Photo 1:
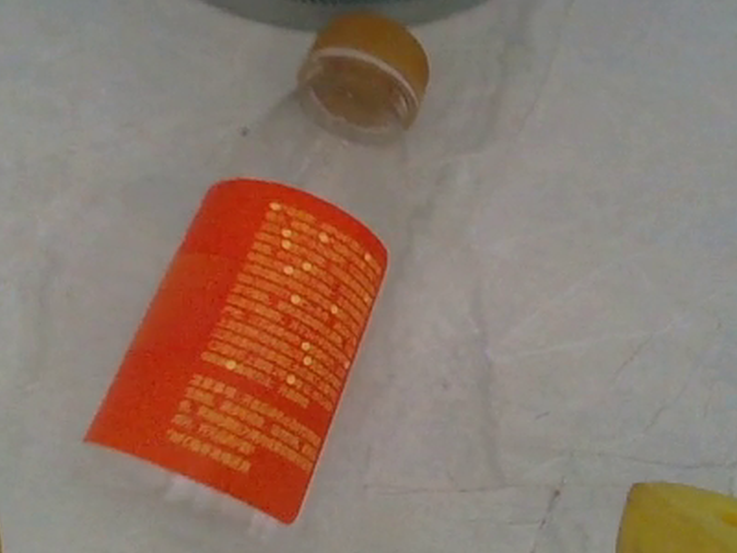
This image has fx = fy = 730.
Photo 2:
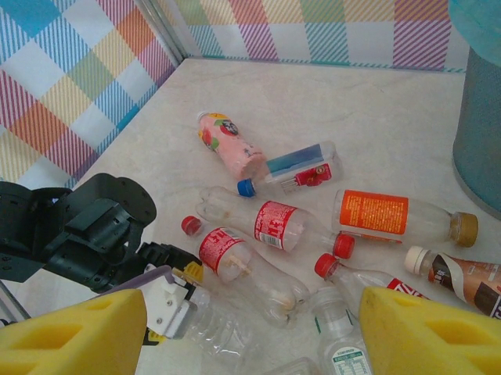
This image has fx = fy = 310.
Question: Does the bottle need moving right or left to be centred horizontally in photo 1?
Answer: Right

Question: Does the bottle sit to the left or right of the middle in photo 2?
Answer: Right

